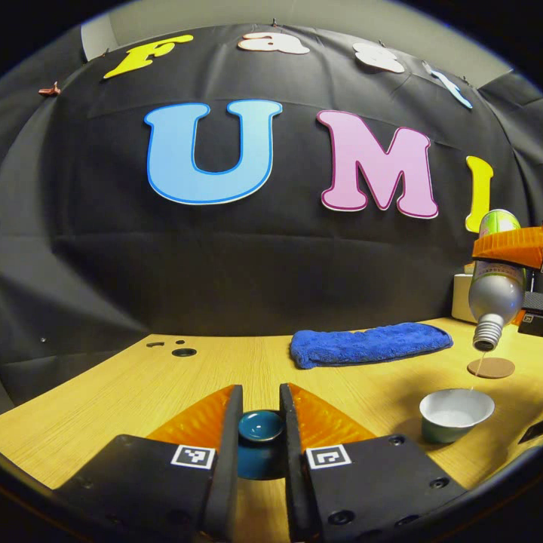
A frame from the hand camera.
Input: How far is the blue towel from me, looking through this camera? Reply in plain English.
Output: Depth: 0.444 meters.
